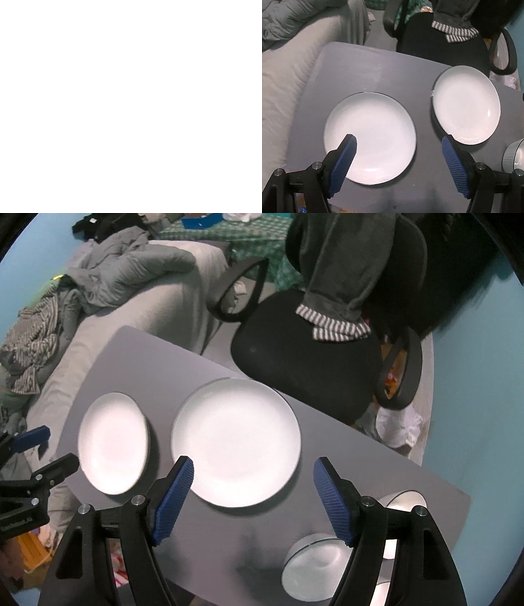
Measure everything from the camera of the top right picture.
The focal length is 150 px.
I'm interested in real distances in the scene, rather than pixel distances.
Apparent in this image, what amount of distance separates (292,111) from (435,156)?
58.9 cm

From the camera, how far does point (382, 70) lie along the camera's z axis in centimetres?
30.4

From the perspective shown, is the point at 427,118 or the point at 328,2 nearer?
the point at 427,118

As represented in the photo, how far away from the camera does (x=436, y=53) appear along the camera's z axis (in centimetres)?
56.2

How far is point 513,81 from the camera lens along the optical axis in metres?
0.621

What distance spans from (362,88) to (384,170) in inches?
6.57

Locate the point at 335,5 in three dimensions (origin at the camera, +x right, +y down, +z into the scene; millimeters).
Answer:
(-321, -537, 600)

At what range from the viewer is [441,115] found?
10.44 inches

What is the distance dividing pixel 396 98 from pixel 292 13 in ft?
2.322

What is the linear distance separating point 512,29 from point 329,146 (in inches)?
47.05

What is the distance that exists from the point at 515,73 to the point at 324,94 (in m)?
1.000

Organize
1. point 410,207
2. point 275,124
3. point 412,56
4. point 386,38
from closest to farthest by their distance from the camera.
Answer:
1. point 410,207
2. point 412,56
3. point 275,124
4. point 386,38

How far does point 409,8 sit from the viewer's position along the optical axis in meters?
1.075

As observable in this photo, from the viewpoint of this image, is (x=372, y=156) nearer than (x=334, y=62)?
Yes

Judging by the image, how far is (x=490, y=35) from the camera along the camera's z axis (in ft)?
1.966

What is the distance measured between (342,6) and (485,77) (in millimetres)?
797

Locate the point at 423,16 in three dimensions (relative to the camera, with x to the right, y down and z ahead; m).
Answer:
(0.148, -0.443, 0.609)

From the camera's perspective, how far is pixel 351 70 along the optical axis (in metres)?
0.299

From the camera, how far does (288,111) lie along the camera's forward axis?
51.5 centimetres

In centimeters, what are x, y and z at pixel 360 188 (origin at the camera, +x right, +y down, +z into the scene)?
(-6.6, 16.3, 24.9)

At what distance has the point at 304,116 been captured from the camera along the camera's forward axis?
0.267m

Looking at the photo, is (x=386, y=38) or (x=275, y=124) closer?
(x=275, y=124)

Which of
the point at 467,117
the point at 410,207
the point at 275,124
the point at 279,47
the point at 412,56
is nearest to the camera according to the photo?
the point at 410,207
